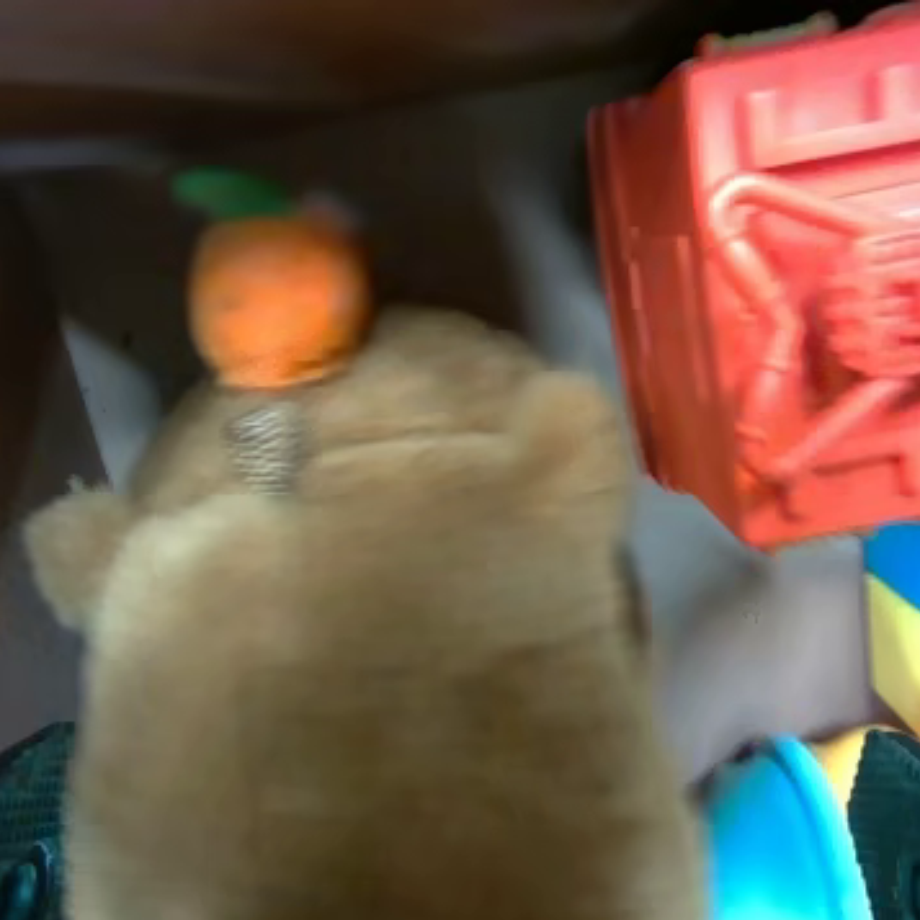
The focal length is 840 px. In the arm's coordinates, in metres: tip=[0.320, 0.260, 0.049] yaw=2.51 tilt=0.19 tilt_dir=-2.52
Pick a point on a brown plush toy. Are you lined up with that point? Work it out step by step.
Brown plush toy: pixel (369, 756)
Spot straight below the gripper: (477, 768)
Error right in the image ≈ -0.012 m
Error up in the image ≈ 0.006 m
Image right, in the arm's axes = (cos(yaw), sin(yaw)) = (cos(2.51), sin(2.51)) = (-0.807, 0.590)
Image up, in the arm's axes = (-sin(yaw), cos(yaw)) = (-0.590, -0.807)
Move = error right × image right + error up × image up = -0.012 × (-0.807, 0.590) + 0.006 × (-0.590, -0.807) = (0.006, -0.012) m
Target = tip + move = (0.320, 0.260) + (0.006, -0.012) = (0.326, 0.248) m
Distance to move = √(0.006² + (-0.012)²) = 0.013 m
Lined up (within 0.02 m)? 0.013 < 0.02, so yes
